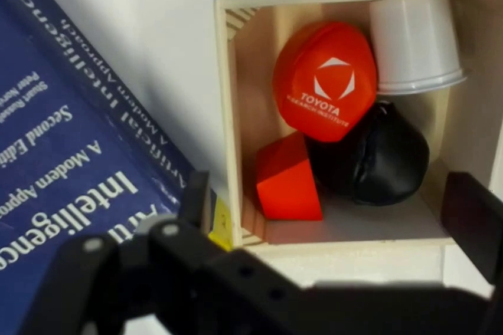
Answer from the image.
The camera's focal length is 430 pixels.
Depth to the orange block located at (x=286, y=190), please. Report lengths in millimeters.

It's 236 millimeters away.

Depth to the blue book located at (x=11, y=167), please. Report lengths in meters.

It's 0.229 meters away.

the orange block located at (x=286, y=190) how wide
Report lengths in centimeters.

Roughly 3.1 centimeters.

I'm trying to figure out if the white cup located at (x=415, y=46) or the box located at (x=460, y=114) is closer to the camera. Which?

The white cup.

